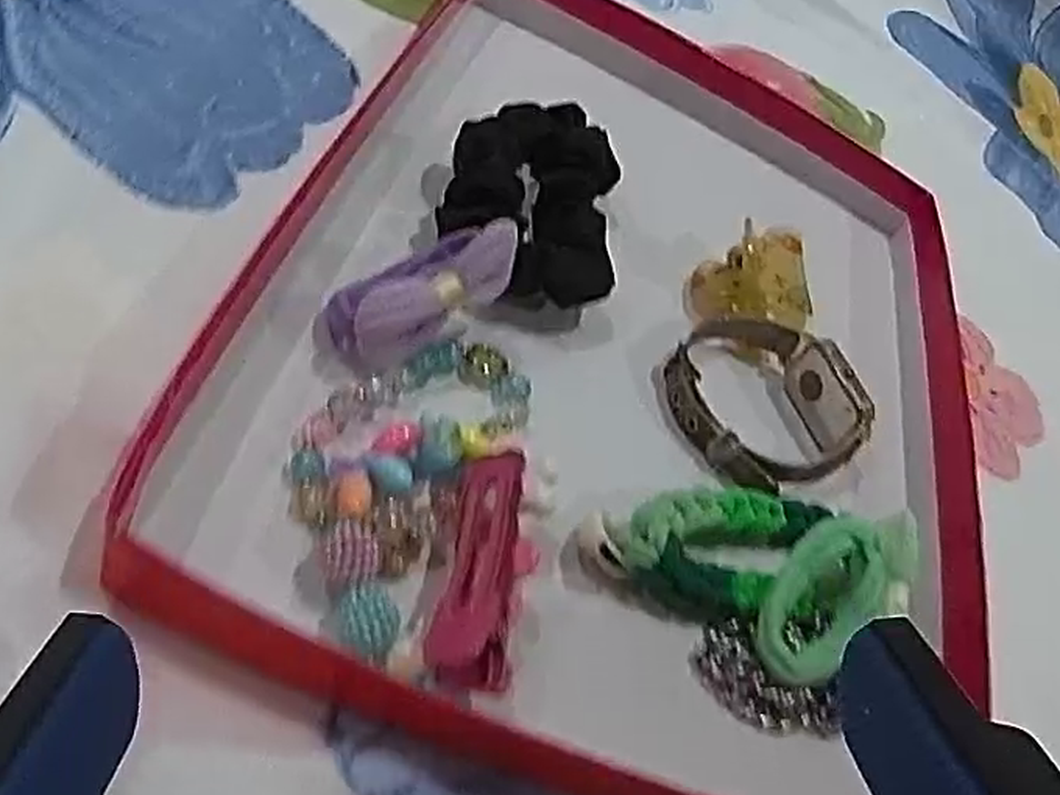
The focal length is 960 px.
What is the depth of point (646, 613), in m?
0.23
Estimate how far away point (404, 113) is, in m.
0.29
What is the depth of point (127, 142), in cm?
23.3
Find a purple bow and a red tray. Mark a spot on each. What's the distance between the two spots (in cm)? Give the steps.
Purple bow: at (402, 296), depth ≈ 22.9 cm
Red tray: at (259, 276), depth ≈ 21.3 cm
Offset across the image ≈ 3.1 cm
Depth offset = 22.9 - 21.3 = 1.6 cm
Total distance = sqrt(offset across the image^2 + depth offset^2) = sqrt(3.1^2 + 1.6^2) = 3.5 cm
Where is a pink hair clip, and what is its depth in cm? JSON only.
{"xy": [480, 590], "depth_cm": 19.0}
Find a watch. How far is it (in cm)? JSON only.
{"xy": [761, 410], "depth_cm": 28.9}
